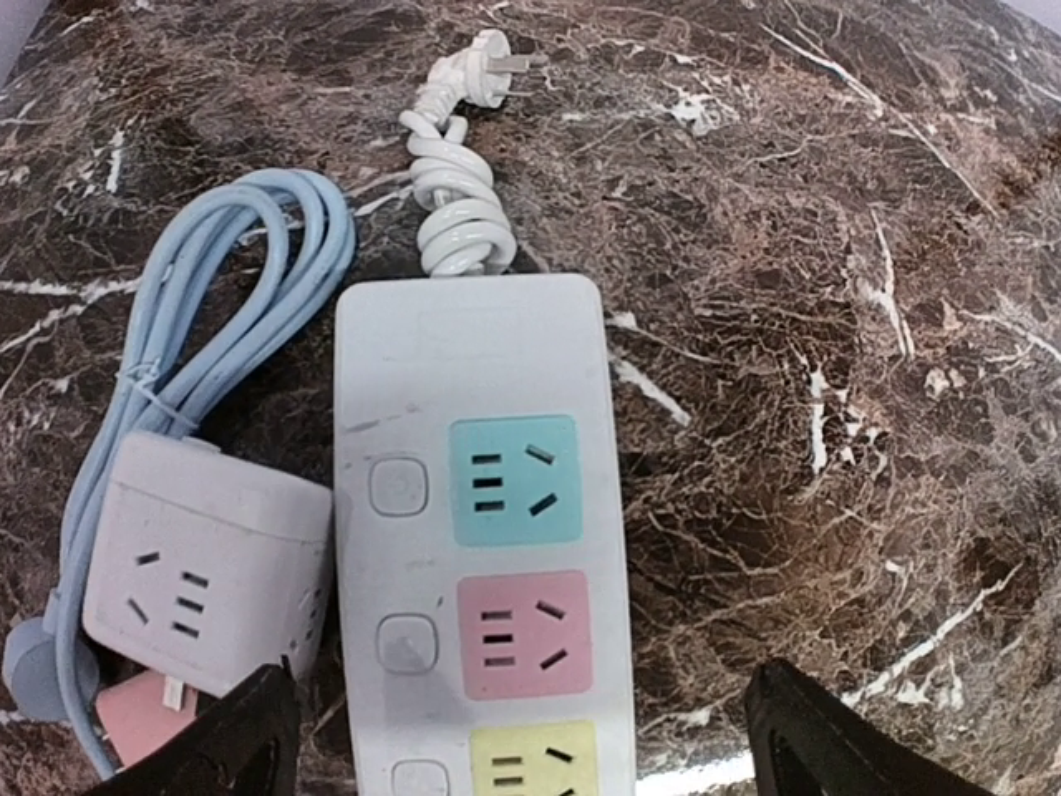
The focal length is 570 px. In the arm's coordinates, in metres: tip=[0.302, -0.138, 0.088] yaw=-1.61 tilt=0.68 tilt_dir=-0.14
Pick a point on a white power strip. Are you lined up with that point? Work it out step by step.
White power strip: pixel (484, 606)
Where the gripper would land if lowered straight down: (514, 654)
Gap right in the picture ≈ -0.008 m
Gap up in the picture ≈ 0.014 m
Picture right, in the arm's axes = (cos(yaw), sin(yaw)) = (cos(-1.61), sin(-1.61)) = (-0.039, -0.999)
Picture up, in the arm's axes = (-sin(yaw), cos(yaw)) = (0.999, -0.039)
Move = gap right · picture right + gap up · picture up = -0.008 · (-0.039, -0.999) + 0.014 · (0.999, -0.039) = (0.014, 0.007) m
Target = tip + move = (0.302, -0.138) + (0.014, 0.007) = (0.316, -0.131) m
Distance to move = √(0.014² + 0.007²) = 0.016 m
Lined up (within 0.02 m)? 0.016 < 0.02, so yes
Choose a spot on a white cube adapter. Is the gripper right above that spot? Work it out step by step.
White cube adapter: pixel (211, 554)
Where the gripper would land if lowered straight down: (514, 654)
Gap right in the picture ≈ -0.071 m
Gap up in the picture ≈ 0.025 m
Picture right, in the arm's axes = (cos(yaw), sin(yaw)) = (cos(-1.61), sin(-1.61)) = (-0.039, -0.999)
Picture up, in the arm's axes = (-sin(yaw), cos(yaw)) = (0.999, -0.039)
Move = gap right · picture right + gap up · picture up = -0.071 · (-0.039, -0.999) + 0.025 · (0.999, -0.039) = (0.028, 0.070) m
Target = tip + move = (0.302, -0.138) + (0.028, 0.070) = (0.330, -0.068) m
Distance to move = √(0.028² + 0.070²) = 0.075 m
Lined up (within 0.02 m)? 0.075 ≥ 0.02, so no
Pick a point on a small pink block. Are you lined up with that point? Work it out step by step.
Small pink block: pixel (138, 722)
Where the gripper would land if lowered straight down: (514, 654)
Gap right in the picture ≈ -0.114 m
Gap up in the picture ≈ -0.031 m
Picture right, in the arm's axes = (cos(yaw), sin(yaw)) = (cos(-1.61), sin(-1.61)) = (-0.039, -0.999)
Picture up, in the arm's axes = (-sin(yaw), cos(yaw)) = (0.999, -0.039)
Move = gap right · picture right + gap up · picture up = -0.114 · (-0.039, -0.999) + (-0.031) · (0.999, -0.039) = (-0.027, 0.115) m
Target = tip + move = (0.302, -0.138) + (-0.027, 0.115) = (0.275, -0.023) m
Distance to move = √((-0.027)² + 0.115²) = 0.118 m
Lined up (within 0.02 m)? 0.118 ≥ 0.02, so no
